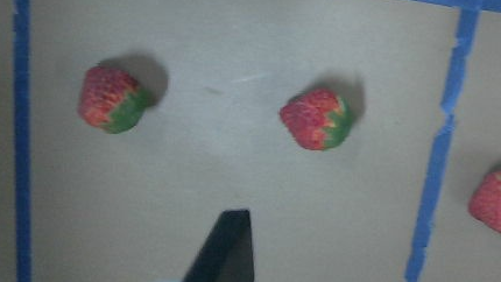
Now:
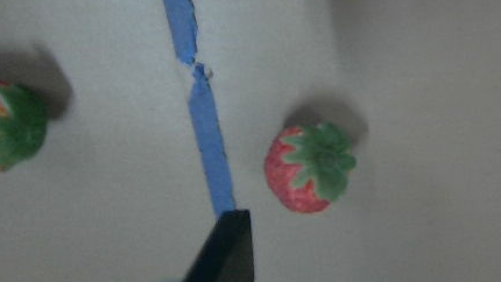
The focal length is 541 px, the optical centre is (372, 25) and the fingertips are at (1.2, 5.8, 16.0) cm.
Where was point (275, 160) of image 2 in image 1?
[493, 188]
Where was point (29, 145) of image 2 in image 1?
[344, 138]
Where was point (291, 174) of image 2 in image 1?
out of view
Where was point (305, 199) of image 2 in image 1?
out of view
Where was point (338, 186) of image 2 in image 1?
out of view
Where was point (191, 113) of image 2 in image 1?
[433, 144]
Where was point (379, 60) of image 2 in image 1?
out of view
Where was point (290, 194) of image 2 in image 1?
[499, 214]
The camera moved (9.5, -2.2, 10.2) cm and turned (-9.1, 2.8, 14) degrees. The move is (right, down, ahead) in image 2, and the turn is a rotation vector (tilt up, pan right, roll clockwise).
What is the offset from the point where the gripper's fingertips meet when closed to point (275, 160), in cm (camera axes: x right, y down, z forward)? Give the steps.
In image 1: (493, 188)
Lens distortion: small
With the camera's turn undone = (493, 188) rotated by (9.1, -2.8, -14) degrees = (487, 68)
Disparity in x = 487 − 275 = 212 px
Pixels from centre = 487 − 372 = 115 px
Depth = (focal length × move right − pixels from centre × move ahead) / disparity = (541 × 9.5 − 115 × 10.2) / 212 = (5139.5 − 1173) / 212 = 3966.5 / 212 = 18.7 cm
Right of the camera = (x − centre x) × depth / focal length = (275 − 372) × 18.7 / 541 = -3.4 cm
Down from the camera = (y − centre y) × depth / focal length = (160 − 25) × 18.7 / 541 = 4.7 cm
From the fingertips = (right, down, depth) − fingertips = (-3.4, 4.7, 18.7) − (1.2, 5.8, 16.0) = (-4.6, -1.1, 2.7) cm
Between the fingers? no
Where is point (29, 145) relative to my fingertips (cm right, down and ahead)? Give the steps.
In image 1: (344, 138)
Lens distortion: small
With the camera's turn undone = (344, 138) rotated by (9.1, -2.8, -14) degrees = (336, 58)
Disparity in x = 336 − 29 = 307 px
Pixels from centre = 336 − 372 = -36 px
Depth = (focal length × move right − pixels from centre × move ahead) / disparity = (541 × 9.5 − (-36) × 10.2) / 307 = (5139.5 − (-367.2)) / 307 = 5506.7 / 307 = 17.9 cm
Right of the camera = (x − centre x) × depth / focal length = (29 − 372) × 17.9 / 541 = -11.3 cm
Down from the camera = (y − centre y) × depth / focal length = (145 − 25) × 17.9 / 541 = 4.0 cm
From the fingertips = (right, down, depth) − fingertips = (-11.3, 4.0, 17.9) − (1.2, 5.8, 16.0) = (-12.5, -1.8, 1.9) cm
Between the fingers? no
